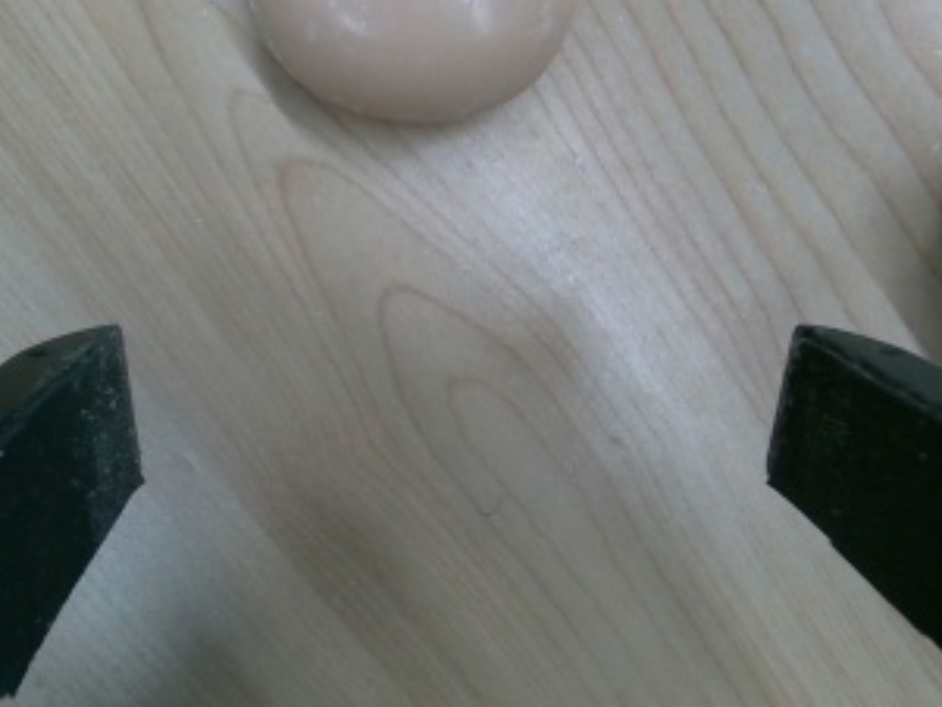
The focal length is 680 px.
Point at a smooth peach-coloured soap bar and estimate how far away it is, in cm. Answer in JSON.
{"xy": [414, 39], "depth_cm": 10.4}
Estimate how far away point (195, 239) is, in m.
0.12
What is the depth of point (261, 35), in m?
0.12
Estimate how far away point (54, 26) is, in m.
0.12
